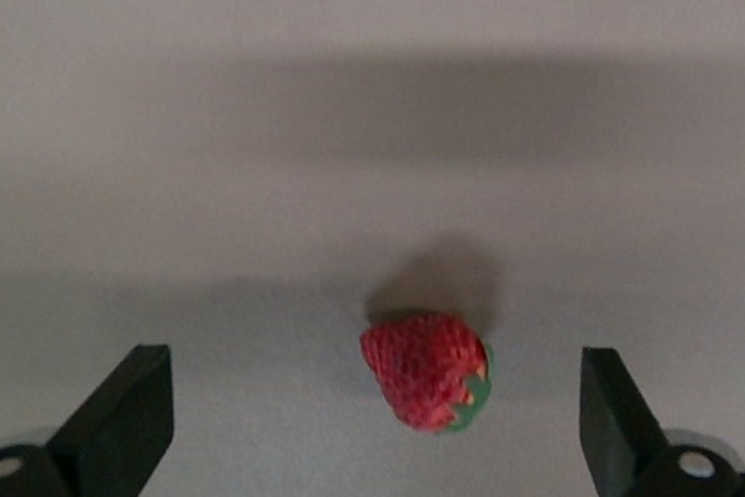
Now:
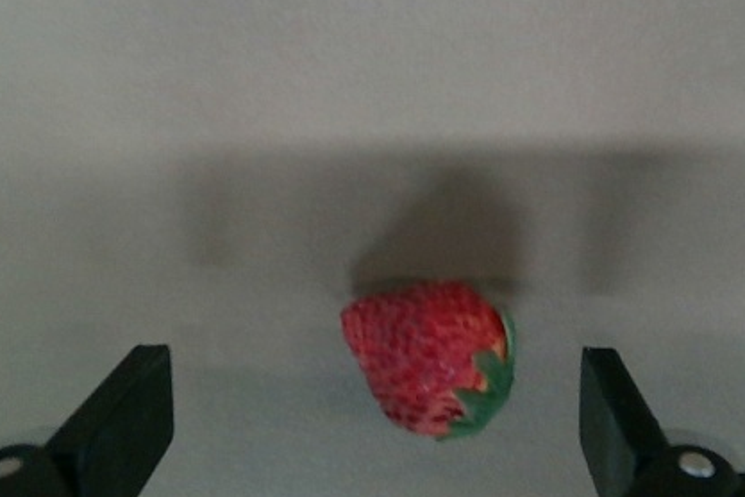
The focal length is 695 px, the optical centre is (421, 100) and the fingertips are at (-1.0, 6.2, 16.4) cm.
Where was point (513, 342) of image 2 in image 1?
[491, 361]
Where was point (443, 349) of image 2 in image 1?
[442, 375]
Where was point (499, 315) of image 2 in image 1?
[482, 345]
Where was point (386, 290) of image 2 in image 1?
[395, 321]
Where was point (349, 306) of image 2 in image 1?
[366, 333]
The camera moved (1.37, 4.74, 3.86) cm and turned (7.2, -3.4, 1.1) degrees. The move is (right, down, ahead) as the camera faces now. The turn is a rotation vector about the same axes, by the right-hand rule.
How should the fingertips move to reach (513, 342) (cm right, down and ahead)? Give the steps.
Match in image 1: (491, 361)
Lens distortion: small
With the camera's turn undone = (491, 361) rotated by (-7.2, 3.4, -1.1) degrees = (545, 467)
Disparity in y = 467 - 342 = 125 px
Pixels from centre = 467 - 100 = 367 px
Depth = (focal length * move down - pixels from centre * move ahead) / disparity = (695 * 4.74 - 367 * 3.86) / 125 = (3294.3 - 1416.62) / 125 = 1877.68 / 125 = 15.0 cm
Right of the camera = (x - centre x) * depth / focal length = (513 - 421) * 15.0 / 695 = 2.0 cm
Down from the camera = (y - centre y) * depth / focal length = (342 - 100) * 15.0 / 695 = 5.2 cm
From the fingertips = (right, down, depth) - fingertips = (2.0, 5.2, 15.0) - (-1.0, 6.2, 16.4) = (3.0, -1.0, -1.4) cm
Between the fingers? maybe
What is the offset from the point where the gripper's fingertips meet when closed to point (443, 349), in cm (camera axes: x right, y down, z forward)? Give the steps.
Match in image 1: (442, 375)
Lens distortion: small
With the camera's turn undone = (442, 375) rotated by (-7.2, 3.4, -1.1) degrees = (493, 482)
Disparity in y = 482 - 349 = 133 px
Pixels from centre = 482 - 100 = 382 px
Depth = (focal length * move down - pixels from centre * move ahead) / disparity = (695 * 4.74 - 382 * 3.86) / 133 = (3294.3 - 1474.52) / 133 = 1819.78 / 133 = 13.7 cm
Right of the camera = (x - centre x) * depth / focal length = (443 - 421) * 13.7 / 695 = 0.4 cm
Down from the camera = (y - centre y) * depth / focal length = (349 - 100) * 13.7 / 695 = 4.9 cm
From the fingertips = (right, down, depth) - fingertips = (0.4, 4.9, 13.7) - (-1.0, 6.2, 16.4) = (1.4, -1.3, -2.7) cm
Between the fingers? maybe
